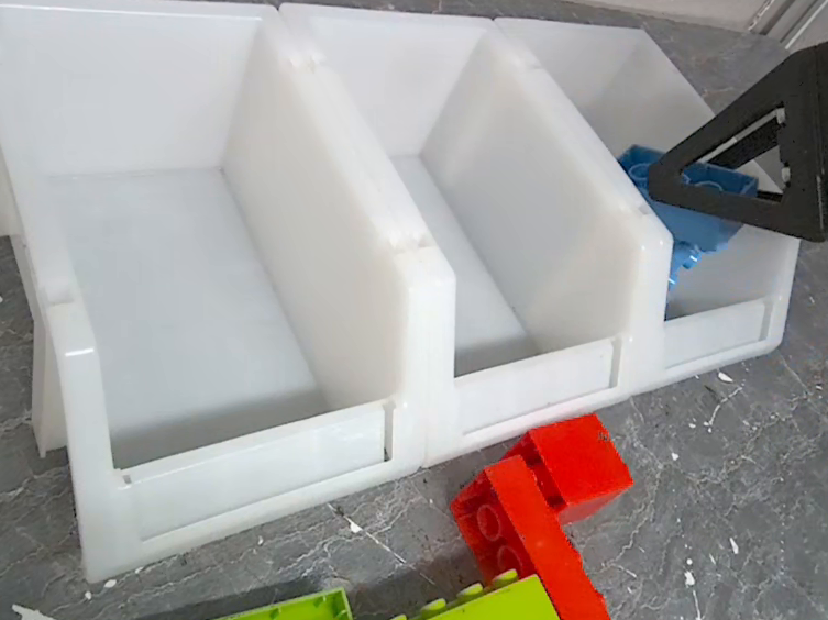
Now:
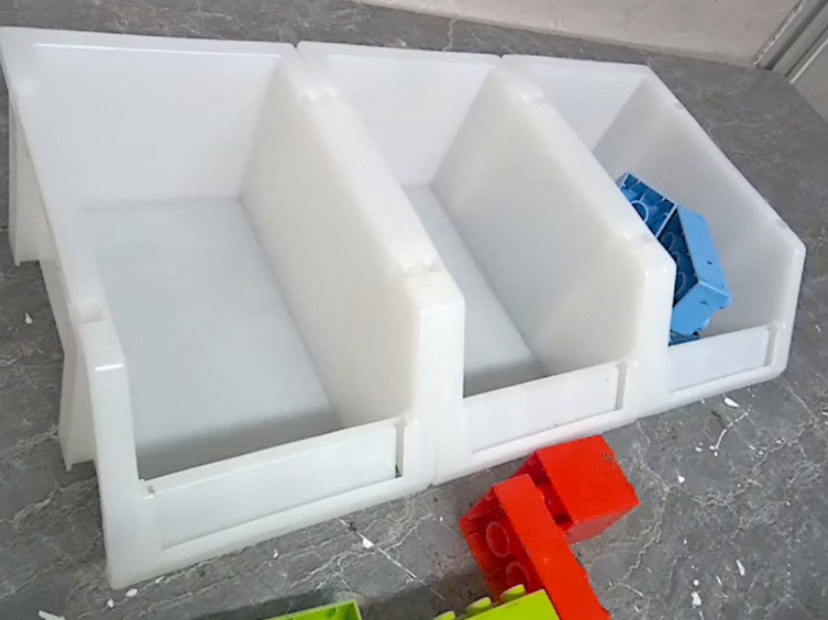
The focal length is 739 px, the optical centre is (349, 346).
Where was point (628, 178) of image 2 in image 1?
[624, 147]
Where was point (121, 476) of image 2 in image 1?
[95, 466]
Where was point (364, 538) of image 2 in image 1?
[351, 522]
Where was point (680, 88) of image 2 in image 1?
[675, 53]
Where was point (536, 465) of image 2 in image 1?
[528, 445]
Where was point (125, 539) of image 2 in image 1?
[101, 530]
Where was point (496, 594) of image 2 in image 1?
[487, 579]
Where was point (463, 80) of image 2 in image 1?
[453, 45]
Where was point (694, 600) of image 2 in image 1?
[687, 580]
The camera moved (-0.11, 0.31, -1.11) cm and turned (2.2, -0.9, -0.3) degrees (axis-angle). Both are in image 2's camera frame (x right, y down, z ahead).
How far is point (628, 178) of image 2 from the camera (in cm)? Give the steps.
Match in image 1: (624, 147)
Lens distortion: small, but non-square pixels can throw off triangulation
Depth ≈ 39.9 cm
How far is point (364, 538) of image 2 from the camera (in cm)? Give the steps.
Match in image 1: (351, 522)
Lens distortion: small, but non-square pixels can throw off triangulation
Depth ≈ 29.1 cm
